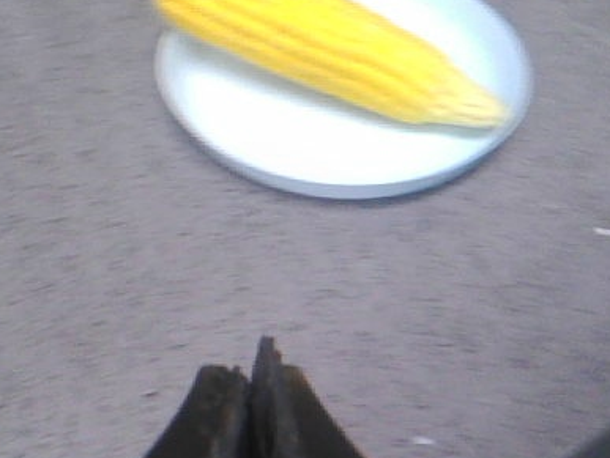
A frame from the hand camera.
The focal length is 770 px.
Prompt: How far off is pixel (325, 5) from whoever took this picture (centimetres)? No need to be exact. Answer in a sentence.
Response: Its depth is about 37 cm.

Prompt: Camera distance of pixel (364, 362) (centimetres)? No need to be exact. Tell me briefly.
Response: Somewhere near 30 cm.

Prompt: Distance, pixel (368, 280) to pixel (483, 376) (centimetres)? No need to be exact. Answer in a sentence.
Response: I get 6 cm.

Prompt: Is it pixel (561, 59) or pixel (483, 376) that's farther from the camera? Answer in a sentence.
Response: It would be pixel (561, 59).

Prompt: Which one is deeper in the image, pixel (84, 150) or pixel (546, 369)? Tell me briefly.
Response: pixel (84, 150)

Prompt: Pixel (84, 150) and pixel (546, 369): distance (centimetres)? No need to be exact. Tell me briefly.
Response: Roughly 23 cm.

Prompt: In three-dimensional space, how far apart are pixel (364, 362) and pixel (325, 5) (centimetres)? No need to be exact. Tell me briefly.
Response: Close to 17 cm.

Prompt: please estimate depth for pixel (368, 280)
Answer in centimetres. No need to be exact. Answer in a sentence.
Response: The camera is 33 cm from pixel (368, 280).

